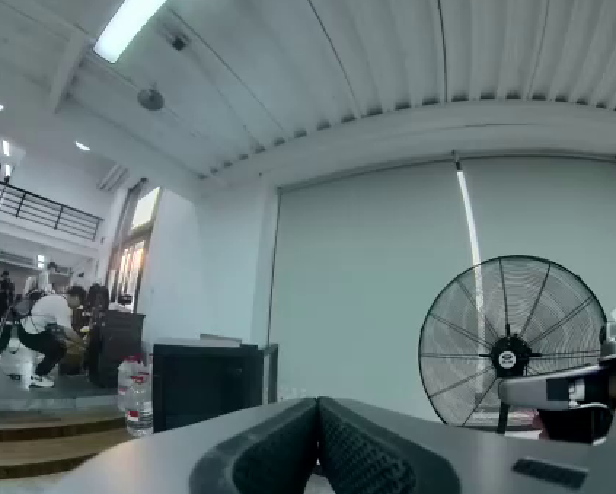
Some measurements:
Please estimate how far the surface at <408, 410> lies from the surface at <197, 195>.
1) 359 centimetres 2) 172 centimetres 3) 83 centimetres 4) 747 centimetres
1
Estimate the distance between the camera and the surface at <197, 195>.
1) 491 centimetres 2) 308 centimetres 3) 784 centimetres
2
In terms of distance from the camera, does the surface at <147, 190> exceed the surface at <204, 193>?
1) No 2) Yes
2
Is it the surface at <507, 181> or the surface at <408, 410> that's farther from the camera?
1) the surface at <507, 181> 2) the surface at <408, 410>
1
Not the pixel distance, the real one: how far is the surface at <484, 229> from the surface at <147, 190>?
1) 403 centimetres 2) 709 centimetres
2
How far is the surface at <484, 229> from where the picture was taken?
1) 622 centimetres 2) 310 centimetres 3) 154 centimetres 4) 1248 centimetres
3
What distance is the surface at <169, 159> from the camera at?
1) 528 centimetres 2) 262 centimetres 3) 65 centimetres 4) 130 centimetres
2
